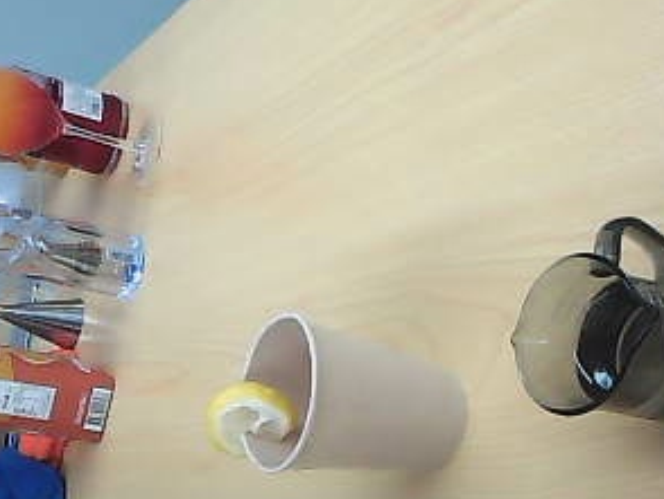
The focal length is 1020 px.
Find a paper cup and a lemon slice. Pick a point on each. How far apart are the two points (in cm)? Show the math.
Paper cup: pixel (378, 409), depth ≈ 47.8 cm
Lemon slice: pixel (254, 409), depth ≈ 50.7 cm
Offset in the image plane ≈ 5.8 cm
Depth offset = 50.7 - 47.8 = 2.9 cm
Total distance = √(offset in the image plane² + depth offset²) = √(5.8² + 2.9²) = 6.5 cm
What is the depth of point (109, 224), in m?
1.101
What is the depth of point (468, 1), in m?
0.582
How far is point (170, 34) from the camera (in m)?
1.055
